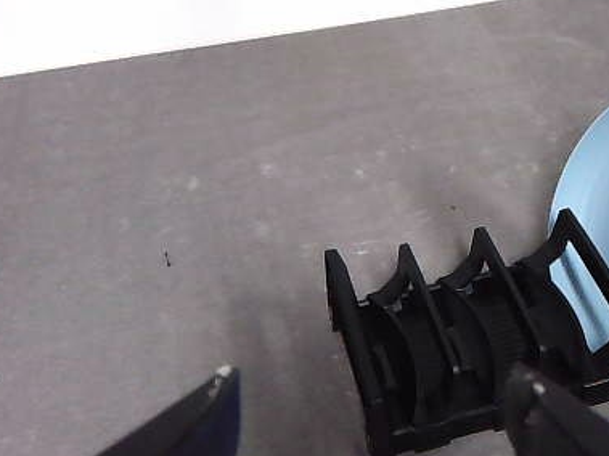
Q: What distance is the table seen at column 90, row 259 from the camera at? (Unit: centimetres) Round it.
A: 60 centimetres
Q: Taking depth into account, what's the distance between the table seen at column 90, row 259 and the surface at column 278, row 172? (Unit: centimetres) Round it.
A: 17 centimetres
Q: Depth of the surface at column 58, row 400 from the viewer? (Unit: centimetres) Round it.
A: 52 centimetres
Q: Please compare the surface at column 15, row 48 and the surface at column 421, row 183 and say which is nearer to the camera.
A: the surface at column 421, row 183
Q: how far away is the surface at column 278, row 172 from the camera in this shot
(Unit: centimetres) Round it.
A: 66 centimetres
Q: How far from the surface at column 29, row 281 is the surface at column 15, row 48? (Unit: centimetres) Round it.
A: 28 centimetres
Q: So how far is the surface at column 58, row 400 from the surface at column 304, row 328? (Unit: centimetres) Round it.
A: 17 centimetres
